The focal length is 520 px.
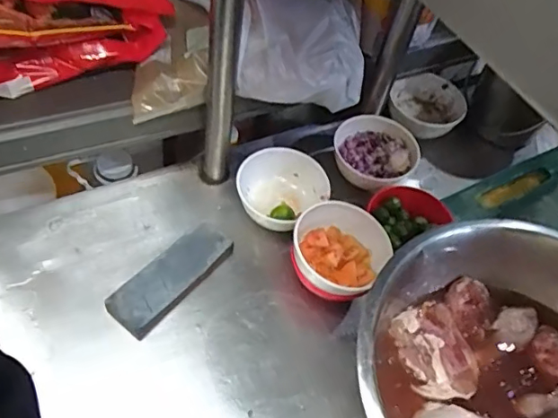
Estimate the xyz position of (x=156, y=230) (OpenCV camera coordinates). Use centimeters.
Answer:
(-14.7, 2.5, 61.4)

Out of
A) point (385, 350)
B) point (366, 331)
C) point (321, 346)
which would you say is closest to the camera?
point (366, 331)

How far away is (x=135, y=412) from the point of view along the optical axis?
1.603 ft

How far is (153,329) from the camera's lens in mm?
532

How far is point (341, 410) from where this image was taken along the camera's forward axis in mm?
515

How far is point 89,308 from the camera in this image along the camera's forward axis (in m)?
0.54

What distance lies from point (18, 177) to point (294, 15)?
440mm

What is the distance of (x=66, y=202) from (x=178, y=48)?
0.23 metres

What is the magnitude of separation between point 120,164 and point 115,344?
286 millimetres

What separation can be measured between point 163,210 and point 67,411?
24.6 cm

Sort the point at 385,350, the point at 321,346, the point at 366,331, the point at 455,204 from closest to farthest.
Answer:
the point at 366,331, the point at 385,350, the point at 321,346, the point at 455,204

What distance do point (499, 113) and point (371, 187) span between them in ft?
0.81

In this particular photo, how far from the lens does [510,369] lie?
512 mm

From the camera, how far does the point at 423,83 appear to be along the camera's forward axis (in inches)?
30.37

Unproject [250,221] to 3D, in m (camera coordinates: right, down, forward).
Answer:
(-0.035, 0.015, 0.627)

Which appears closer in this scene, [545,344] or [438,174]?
[545,344]

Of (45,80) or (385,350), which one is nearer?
(385,350)

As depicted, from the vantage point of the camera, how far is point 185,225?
2.010ft

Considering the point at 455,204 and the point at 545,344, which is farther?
the point at 455,204

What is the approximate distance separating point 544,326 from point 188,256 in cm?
38.1

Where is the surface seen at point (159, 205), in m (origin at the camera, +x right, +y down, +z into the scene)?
(-0.147, -0.004, 0.630)

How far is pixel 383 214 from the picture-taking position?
62.1 cm

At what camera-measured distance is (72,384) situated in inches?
19.68
